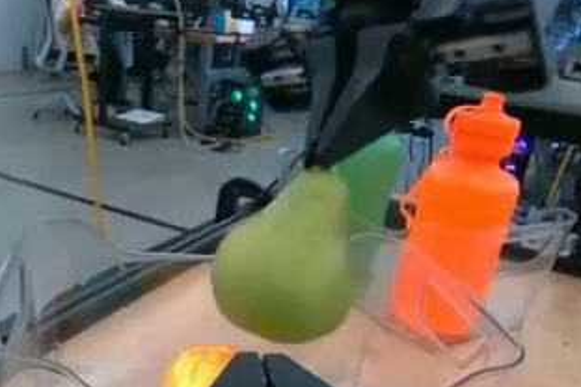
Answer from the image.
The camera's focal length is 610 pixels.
Teleop here, how wide is the pear so I can set the jaws? -> Looks like 6.7 centimeters.
I'd like the distance from the camera to the pear. -> About 29.4 centimeters.
